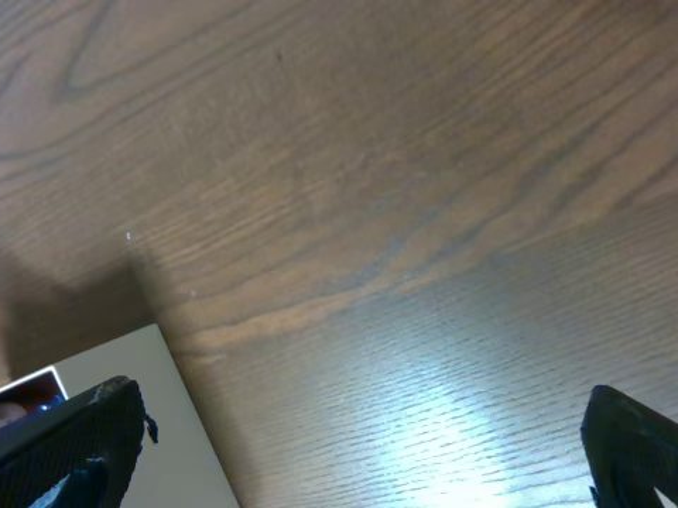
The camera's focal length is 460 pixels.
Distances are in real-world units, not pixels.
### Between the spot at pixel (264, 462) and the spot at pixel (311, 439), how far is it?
~4.7 cm

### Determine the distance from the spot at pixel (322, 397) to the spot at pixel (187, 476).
~11.9 cm

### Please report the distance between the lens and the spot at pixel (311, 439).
~34.3 cm

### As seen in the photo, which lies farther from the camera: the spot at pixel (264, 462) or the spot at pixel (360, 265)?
the spot at pixel (264, 462)

